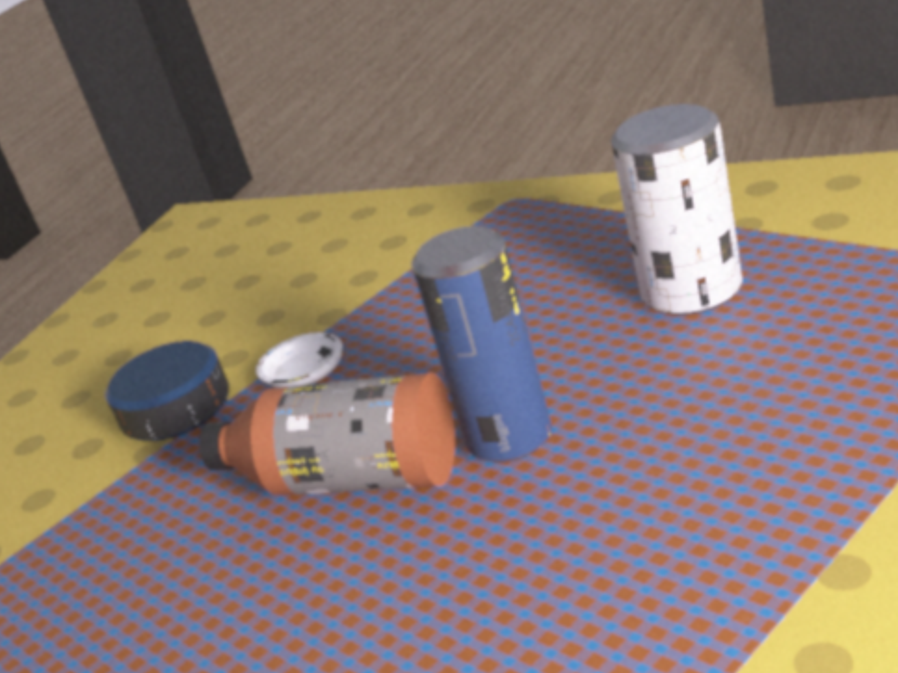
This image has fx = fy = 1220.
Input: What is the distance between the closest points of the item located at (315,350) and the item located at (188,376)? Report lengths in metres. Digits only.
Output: 0.023
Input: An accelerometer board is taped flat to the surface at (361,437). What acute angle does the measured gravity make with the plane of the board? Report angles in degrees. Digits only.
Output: 33
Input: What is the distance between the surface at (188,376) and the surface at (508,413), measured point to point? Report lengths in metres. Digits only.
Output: 0.257
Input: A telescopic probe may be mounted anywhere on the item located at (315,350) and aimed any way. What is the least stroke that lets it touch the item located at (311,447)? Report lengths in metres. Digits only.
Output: 0.076
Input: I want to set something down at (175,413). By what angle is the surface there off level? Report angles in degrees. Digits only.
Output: 90
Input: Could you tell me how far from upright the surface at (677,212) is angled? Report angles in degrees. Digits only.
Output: 0
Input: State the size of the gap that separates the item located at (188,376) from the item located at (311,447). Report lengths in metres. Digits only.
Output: 0.074
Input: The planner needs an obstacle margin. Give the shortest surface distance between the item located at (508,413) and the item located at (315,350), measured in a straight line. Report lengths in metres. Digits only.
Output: 0.142
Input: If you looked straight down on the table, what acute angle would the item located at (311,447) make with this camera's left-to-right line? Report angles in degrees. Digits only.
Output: 13
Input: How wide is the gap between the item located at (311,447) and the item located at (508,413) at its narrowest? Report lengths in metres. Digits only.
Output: 0.005
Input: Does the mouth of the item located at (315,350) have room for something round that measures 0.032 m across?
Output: yes
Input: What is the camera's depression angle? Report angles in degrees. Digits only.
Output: 29
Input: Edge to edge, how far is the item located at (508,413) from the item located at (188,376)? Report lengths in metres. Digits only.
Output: 0.203
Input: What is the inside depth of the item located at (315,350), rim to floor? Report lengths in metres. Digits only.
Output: 0.009
